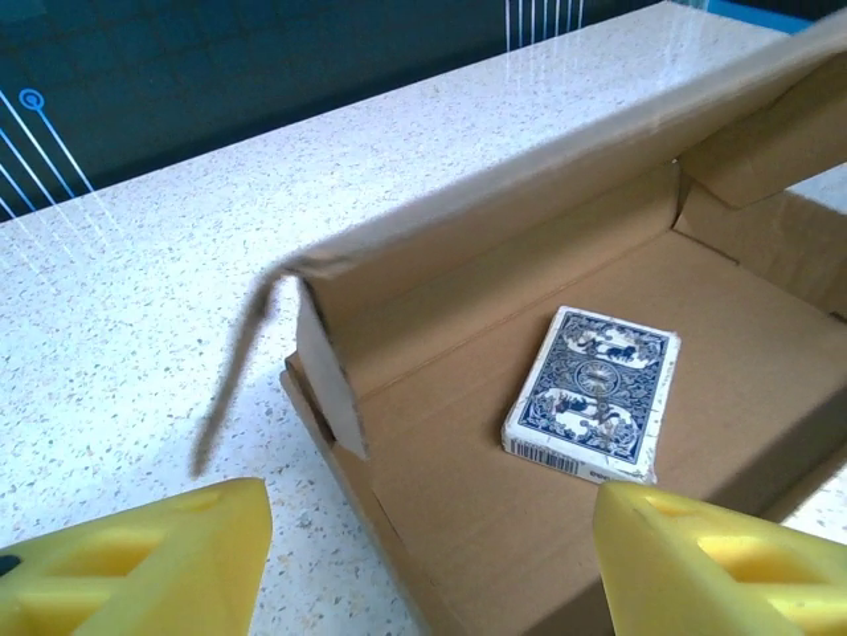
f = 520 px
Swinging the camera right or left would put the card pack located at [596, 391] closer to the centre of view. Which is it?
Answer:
right
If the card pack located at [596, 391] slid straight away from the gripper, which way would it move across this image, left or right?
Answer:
right
